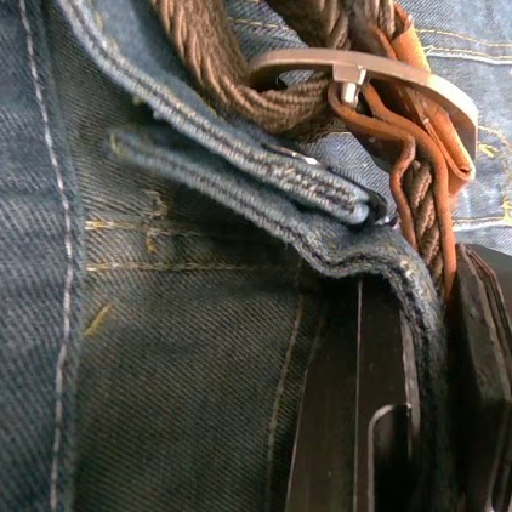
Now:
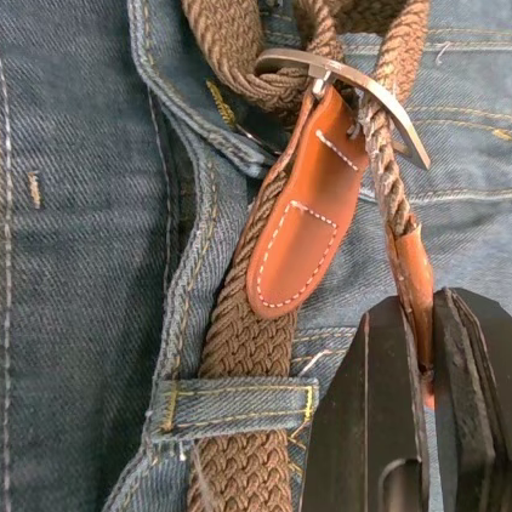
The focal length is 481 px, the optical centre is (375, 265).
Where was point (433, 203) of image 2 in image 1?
hidden
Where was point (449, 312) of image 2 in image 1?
on the gripper
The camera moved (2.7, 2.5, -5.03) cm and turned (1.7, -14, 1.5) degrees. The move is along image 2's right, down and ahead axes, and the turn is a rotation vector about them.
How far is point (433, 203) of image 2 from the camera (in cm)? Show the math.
Match in image 1: hidden, so can't triangulate
Estimated depth ≈ 19.4 cm
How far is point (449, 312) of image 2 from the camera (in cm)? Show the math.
Match in image 1: it moves with the camera, so can't triangulate
Estimated depth ≈ 8.1 cm
